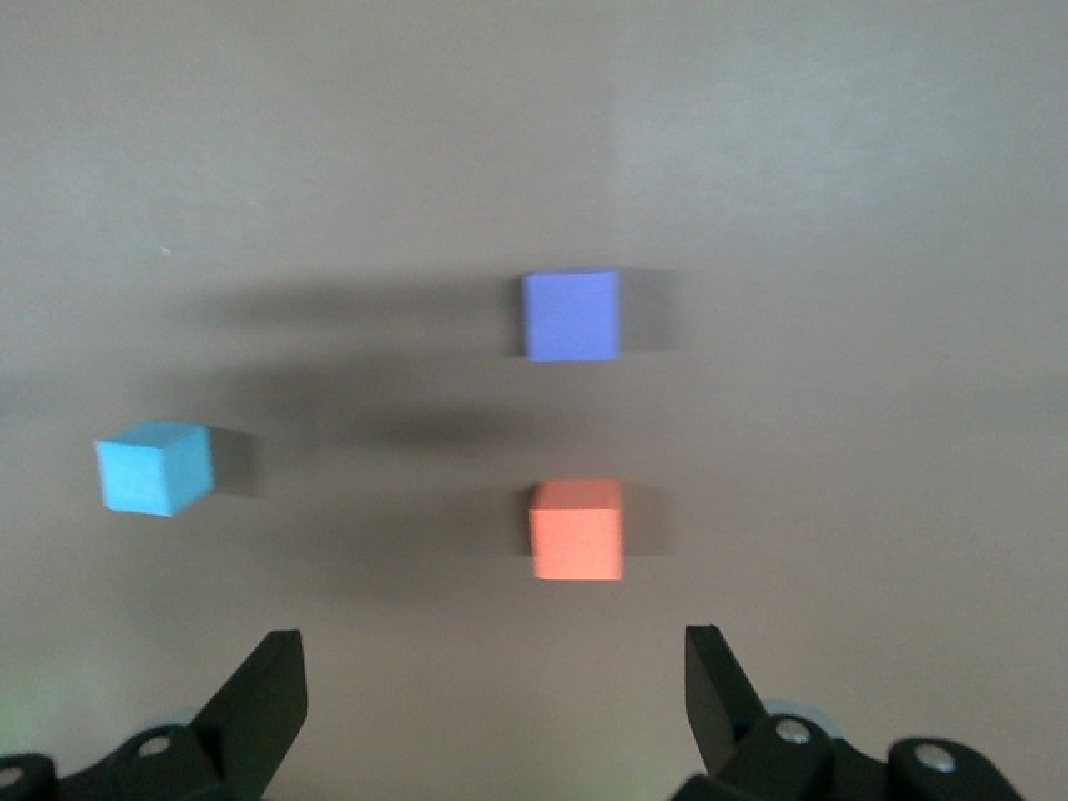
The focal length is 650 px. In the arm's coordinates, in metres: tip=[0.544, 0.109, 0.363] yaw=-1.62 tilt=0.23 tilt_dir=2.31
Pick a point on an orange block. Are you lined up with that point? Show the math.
Orange block: pixel (576, 513)
Going straight down, the gripper lands at: (594, 353)
Gap right in the image ~ -0.007 m
Gap up in the image ~ -0.113 m
Image right, in the arm's axes = (cos(yaw), sin(yaw)) = (cos(-1.62), sin(-1.62)) = (-0.049, -0.999)
Image up, in the arm's axes = (-sin(yaw), cos(yaw)) = (0.999, -0.049)
Move = gap right * image right + gap up * image up = -0.007 * (-0.049, -0.999) + (-0.113) * (0.999, -0.049) = (-0.113, 0.013) m
Target = tip + move = (0.544, 0.109) + (-0.113, 0.013) = (0.431, 0.122) m
Distance to move = sqrt((-0.113)**2 + 0.013**2) = 0.114 m
Lined up (within 0.02 m)? 0.114 >= 0.02, so no
